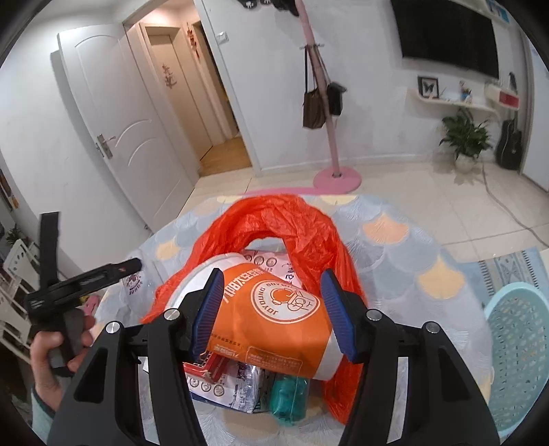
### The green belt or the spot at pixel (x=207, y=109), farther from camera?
can't see any green belt

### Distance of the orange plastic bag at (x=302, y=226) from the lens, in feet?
roughly 0.6 ft

